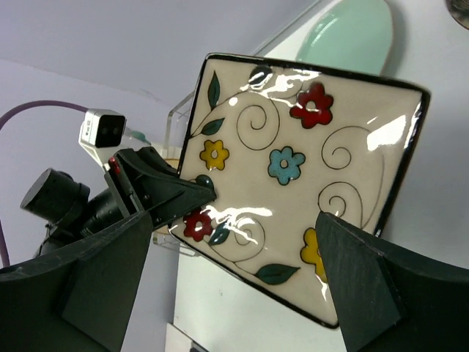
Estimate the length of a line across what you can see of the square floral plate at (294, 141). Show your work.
Real size ~ 20.4 cm
Edge pixels: (249, 284), (321, 67)
Size in the image = sqrt((321 - 249)**2 + (284 - 67)**2) = 229 px
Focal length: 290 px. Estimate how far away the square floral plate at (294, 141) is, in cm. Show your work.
Distance from the camera = focal length * real size / size in the image = 290 * 20.4 / 229 = 25.8 cm
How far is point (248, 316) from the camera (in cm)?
57.8
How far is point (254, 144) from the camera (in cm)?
26.9
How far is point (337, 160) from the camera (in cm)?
22.5
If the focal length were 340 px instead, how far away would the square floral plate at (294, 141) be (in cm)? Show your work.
Distance from the camera = focal length * real size / size in the image = 340 * 20.4 / 229 = 30.3 cm
